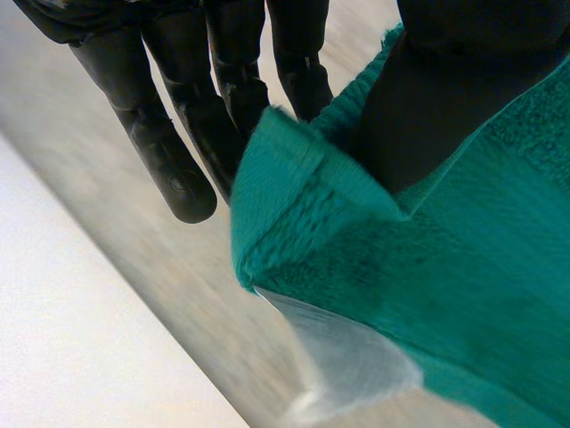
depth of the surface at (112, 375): 534 mm.
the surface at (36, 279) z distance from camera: 549 mm.
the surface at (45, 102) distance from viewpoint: 640 mm.
